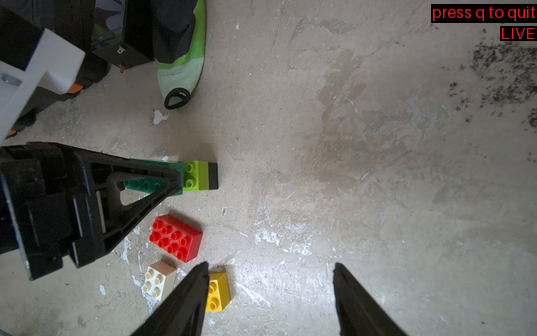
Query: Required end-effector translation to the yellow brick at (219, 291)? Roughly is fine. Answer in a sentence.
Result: That's 5 centimetres to the left, 12 centimetres down and 7 centimetres forward.
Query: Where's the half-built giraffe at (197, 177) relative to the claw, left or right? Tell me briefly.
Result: Should be left.
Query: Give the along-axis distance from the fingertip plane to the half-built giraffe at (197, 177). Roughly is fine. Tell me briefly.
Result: About 12 centimetres.
